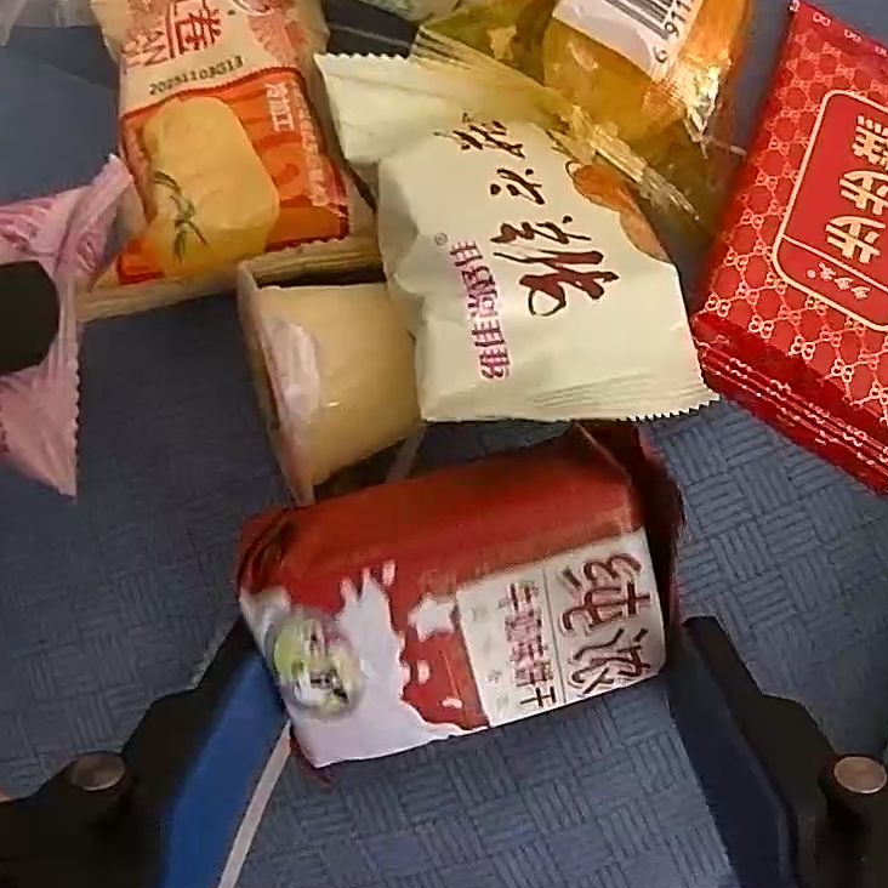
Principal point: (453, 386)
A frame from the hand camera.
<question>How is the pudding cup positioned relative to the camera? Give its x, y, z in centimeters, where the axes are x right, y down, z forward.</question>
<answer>(-2.4, -0.9, 11.9)</answer>
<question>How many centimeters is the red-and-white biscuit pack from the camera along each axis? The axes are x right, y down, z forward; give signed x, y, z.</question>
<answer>(-0.2, 2.6, 10.5)</answer>
